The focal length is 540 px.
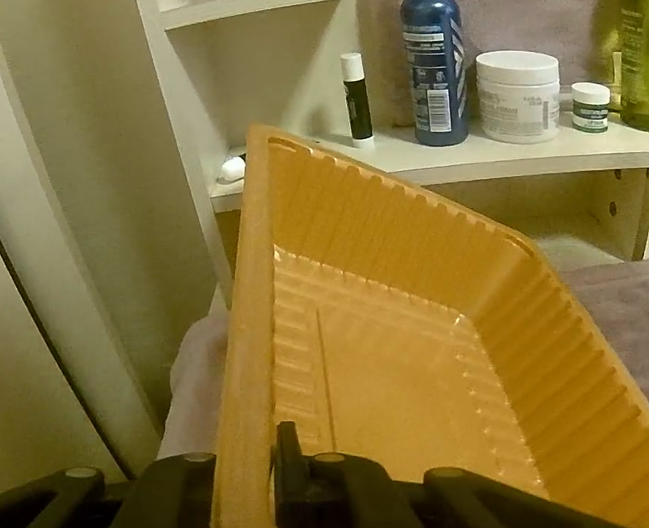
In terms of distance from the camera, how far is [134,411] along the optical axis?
1.841 feet

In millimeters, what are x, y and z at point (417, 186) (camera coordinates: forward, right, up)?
(334, 59, 49)

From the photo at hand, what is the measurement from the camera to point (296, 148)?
0.988 feet

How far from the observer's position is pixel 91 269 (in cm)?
49.8

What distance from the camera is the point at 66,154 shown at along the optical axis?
1.422 feet

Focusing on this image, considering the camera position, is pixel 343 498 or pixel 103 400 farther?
pixel 103 400

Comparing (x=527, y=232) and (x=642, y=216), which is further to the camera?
(x=527, y=232)

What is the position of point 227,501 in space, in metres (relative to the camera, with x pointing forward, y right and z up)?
(0.098, -0.019, -0.047)

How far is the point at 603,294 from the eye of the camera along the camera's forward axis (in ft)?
1.18

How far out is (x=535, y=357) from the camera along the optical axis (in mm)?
298

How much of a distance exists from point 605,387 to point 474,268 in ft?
0.44

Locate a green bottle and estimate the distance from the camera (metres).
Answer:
(644, 38), 0.334 metres

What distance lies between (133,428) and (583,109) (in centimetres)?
56.4

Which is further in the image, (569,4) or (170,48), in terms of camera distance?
(569,4)

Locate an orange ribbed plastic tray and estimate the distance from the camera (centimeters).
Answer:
(398, 349), 29.6 centimeters

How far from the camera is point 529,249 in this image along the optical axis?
341 millimetres

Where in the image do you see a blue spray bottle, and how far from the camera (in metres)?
[434,52], 0.340 metres

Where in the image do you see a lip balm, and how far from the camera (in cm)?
[358, 95], 37.1 cm

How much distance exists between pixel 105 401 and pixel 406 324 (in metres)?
0.39

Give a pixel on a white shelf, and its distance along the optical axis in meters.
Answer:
(535, 153), 0.352 meters

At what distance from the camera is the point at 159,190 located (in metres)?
0.46

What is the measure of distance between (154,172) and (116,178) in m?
0.04

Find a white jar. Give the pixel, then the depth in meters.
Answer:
[517,95], 0.347 meters
